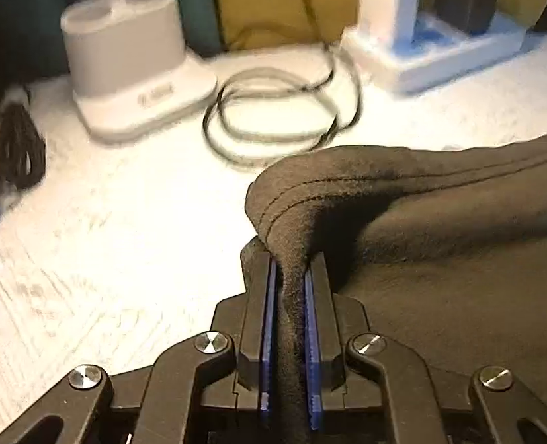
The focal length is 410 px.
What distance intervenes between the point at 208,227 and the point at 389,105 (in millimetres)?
160

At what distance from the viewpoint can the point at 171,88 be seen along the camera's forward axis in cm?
27.8

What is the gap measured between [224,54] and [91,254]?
21.5 centimetres

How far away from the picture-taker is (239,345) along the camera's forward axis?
0.284ft

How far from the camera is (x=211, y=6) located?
0.296 metres

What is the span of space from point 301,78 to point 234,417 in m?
0.272

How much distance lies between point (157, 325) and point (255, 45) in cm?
25.7

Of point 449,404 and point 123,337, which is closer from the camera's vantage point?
point 449,404

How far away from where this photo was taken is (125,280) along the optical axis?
19.4cm

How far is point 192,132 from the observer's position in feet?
0.860

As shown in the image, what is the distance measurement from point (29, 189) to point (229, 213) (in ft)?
0.446

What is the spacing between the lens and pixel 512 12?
33.4 centimetres

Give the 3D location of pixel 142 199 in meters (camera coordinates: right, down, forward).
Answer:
(-0.076, -0.011, 0.227)

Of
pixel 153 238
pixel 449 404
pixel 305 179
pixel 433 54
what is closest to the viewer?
pixel 449 404

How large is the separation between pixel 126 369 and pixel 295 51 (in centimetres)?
28.0

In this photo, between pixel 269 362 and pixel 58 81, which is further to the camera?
pixel 58 81

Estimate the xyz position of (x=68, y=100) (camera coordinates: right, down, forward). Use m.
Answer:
(-0.168, -0.093, 0.289)

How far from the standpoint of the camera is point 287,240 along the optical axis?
4.77 inches

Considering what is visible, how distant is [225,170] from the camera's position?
24.1 cm

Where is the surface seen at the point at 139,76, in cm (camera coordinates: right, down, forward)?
(-10.0, -10.5, 27.5)

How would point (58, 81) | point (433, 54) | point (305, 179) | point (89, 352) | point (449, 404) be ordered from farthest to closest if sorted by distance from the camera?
point (58, 81)
point (433, 54)
point (89, 352)
point (305, 179)
point (449, 404)

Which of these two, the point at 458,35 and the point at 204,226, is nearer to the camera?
the point at 204,226

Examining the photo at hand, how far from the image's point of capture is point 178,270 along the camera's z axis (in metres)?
0.198
